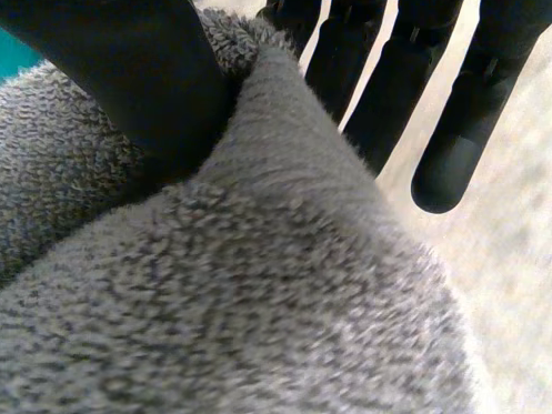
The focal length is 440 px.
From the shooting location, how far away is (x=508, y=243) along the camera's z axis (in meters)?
0.565

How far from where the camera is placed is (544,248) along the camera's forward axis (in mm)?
543

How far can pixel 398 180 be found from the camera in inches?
25.17

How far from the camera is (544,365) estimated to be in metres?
0.522

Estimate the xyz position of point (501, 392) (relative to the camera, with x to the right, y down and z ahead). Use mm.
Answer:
(285, 235, 539)

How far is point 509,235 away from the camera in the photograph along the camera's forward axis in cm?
56.6

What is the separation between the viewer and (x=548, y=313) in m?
0.529

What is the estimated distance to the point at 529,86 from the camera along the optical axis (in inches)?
22.95

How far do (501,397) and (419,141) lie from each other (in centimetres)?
36.0

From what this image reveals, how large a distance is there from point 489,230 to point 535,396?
0.212m

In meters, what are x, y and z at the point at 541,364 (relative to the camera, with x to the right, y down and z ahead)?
(0.328, 0.196, 0.524)

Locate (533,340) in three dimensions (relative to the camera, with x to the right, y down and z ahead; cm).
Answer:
(32.4, 16.8, 53.2)

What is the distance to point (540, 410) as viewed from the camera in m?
0.516

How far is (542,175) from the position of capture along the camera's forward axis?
0.558m
